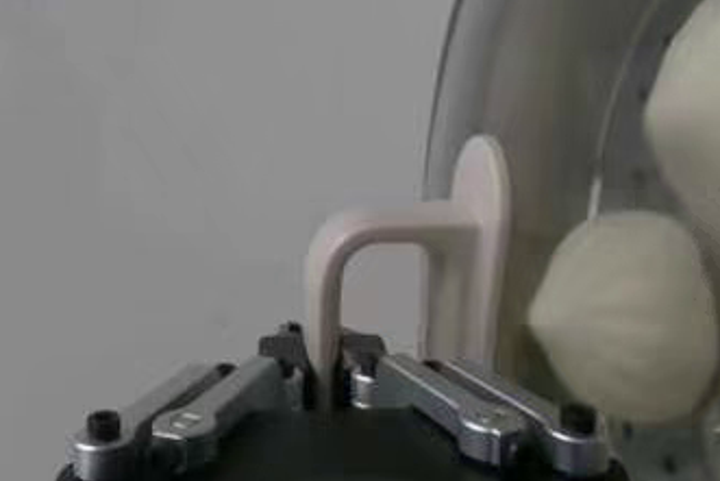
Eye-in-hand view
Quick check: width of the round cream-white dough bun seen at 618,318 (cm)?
5.9
